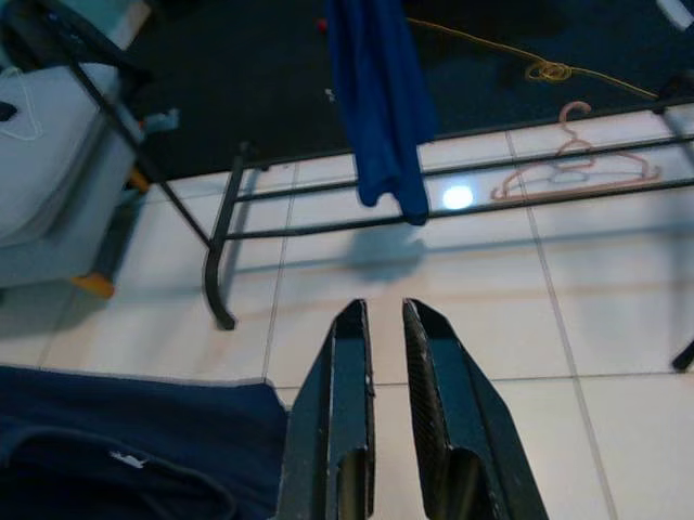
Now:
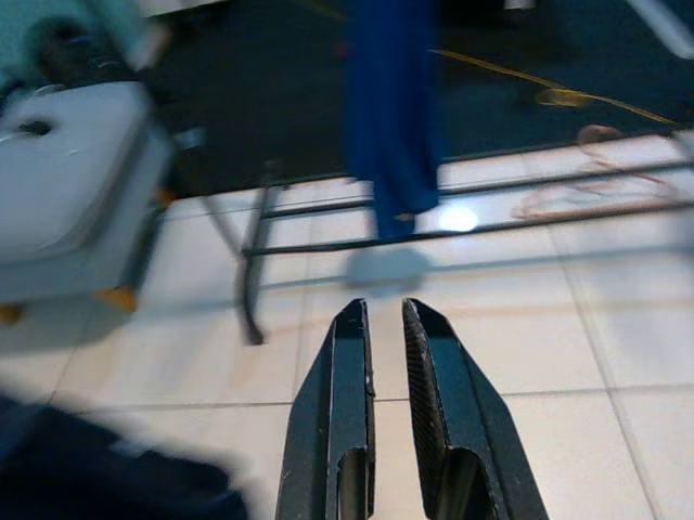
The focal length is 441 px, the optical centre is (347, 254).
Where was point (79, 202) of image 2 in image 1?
[42, 189]
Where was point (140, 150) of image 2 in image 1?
[110, 133]
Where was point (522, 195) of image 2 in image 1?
[504, 175]
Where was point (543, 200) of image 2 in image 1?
[525, 181]
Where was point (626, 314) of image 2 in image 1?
[597, 299]
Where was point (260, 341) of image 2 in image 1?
[232, 326]
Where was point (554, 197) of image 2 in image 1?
[536, 177]
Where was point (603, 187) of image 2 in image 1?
[584, 167]
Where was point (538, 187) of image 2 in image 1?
[521, 167]
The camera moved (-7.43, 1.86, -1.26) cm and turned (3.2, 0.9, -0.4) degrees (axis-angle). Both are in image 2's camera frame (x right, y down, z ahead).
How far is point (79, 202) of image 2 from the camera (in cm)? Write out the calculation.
In image 1: (42, 189)
Lens distortion: small
With the camera's turn undone = (42, 189) rotated by (-3.2, -0.9, 0.4) degrees = (34, 211)
Shift in x = 34 − 79 = -45 px
Pixels from centre = 34 − 347 = -313 px
Depth = (focal length × move right − pixels from centre × move ahead) ÷ shift = (441 × (-7.43) − (-313) × (-1.26)) ÷ (-45) = (-3276.63 − 394.38) ÷ (-45) = -3671.01 ÷ (-45) = 81.6 cm
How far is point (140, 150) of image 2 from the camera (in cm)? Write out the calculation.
In image 1: (110, 133)
Lens distortion: small
With the camera's turn undone = (110, 133) rotated by (-3.2, -0.9, 0.4) degrees = (105, 157)
Shift in x = 105 − 140 = -35 px
Pixels from centre = 105 − 347 = -242 px
Depth = (focal length × move right − pixels from centre × move ahead) ÷ shift = (441 × (-7.43) − (-242) × (-1.26)) ÷ (-35) = (-3276.63 − 304.92) ÷ (-35) = -3581.55 ÷ (-35) = 102.3 cm
